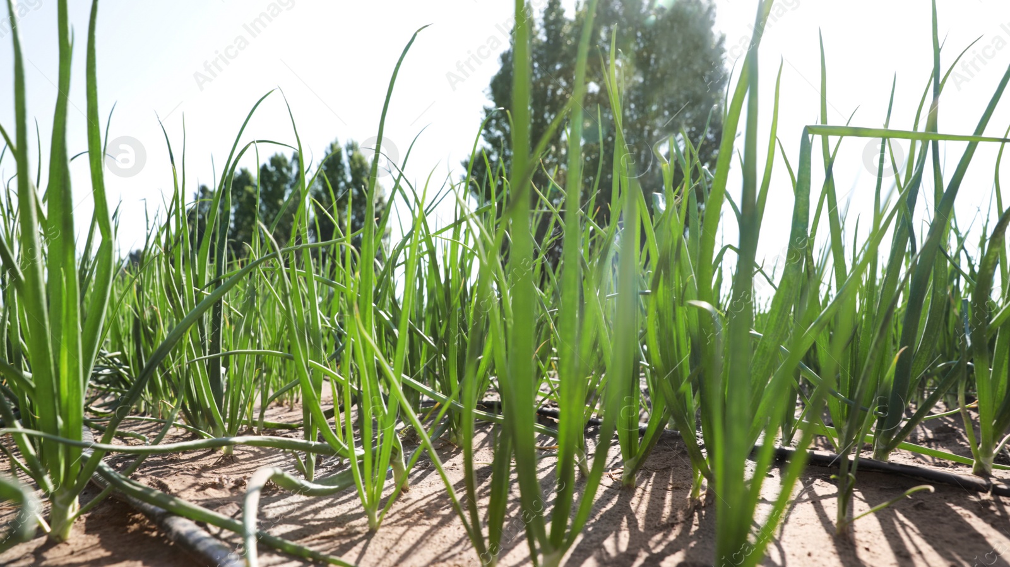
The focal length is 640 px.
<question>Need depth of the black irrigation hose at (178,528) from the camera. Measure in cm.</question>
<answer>46.9 cm from the camera.</answer>
